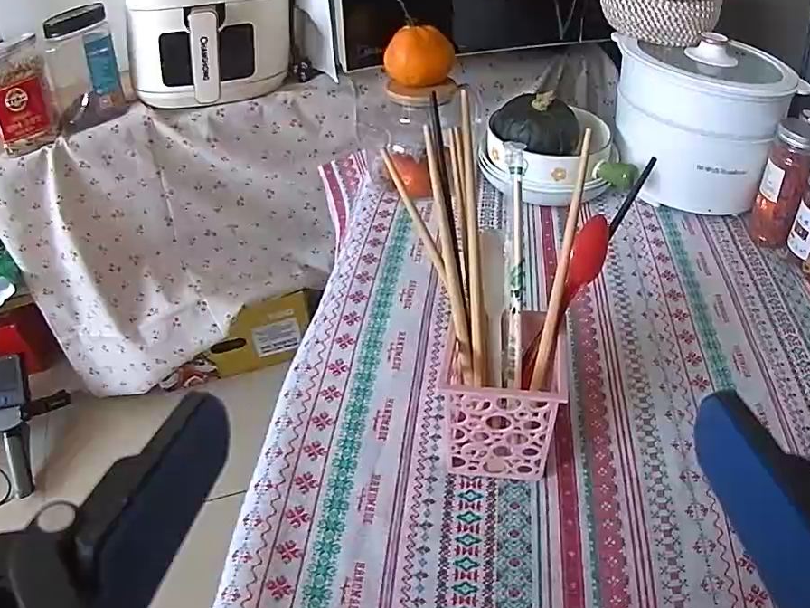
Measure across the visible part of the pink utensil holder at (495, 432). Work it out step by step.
Physical size ≈ 7.3 cm
Edge pixels: (445, 407), (566, 402)
Apparent size = sqrt((566 - 445)^2 + (407 - 402)^2) = 121 px
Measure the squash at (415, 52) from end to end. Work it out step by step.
Physical size ≈ 7.5 cm
Edge pixels: (389, 40), (450, 68)
Apparent size = sqrt((450 - 389)^2 + (68 - 40)^2) = 67 px
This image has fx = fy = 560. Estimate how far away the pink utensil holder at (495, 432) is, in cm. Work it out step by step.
Distance = focal length * physical size / apparent size = 560 * 7.3 / 121 = 33.8 cm
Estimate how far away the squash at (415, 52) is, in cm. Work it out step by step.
Distance = focal length * physical size / apparent size = 560 * 7.5 / 67 = 62.7 cm
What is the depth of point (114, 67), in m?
0.61
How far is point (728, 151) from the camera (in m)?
0.56
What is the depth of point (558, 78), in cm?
86.6
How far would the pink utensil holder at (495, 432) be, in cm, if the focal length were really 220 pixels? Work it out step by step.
Distance = focal length * physical size / apparent size = 220 * 7.3 / 121 = 13.3 cm
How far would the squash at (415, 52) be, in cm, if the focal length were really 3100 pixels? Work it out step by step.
Distance = focal length * physical size / apparent size = 3100 * 7.5 / 67 = 347.0 cm
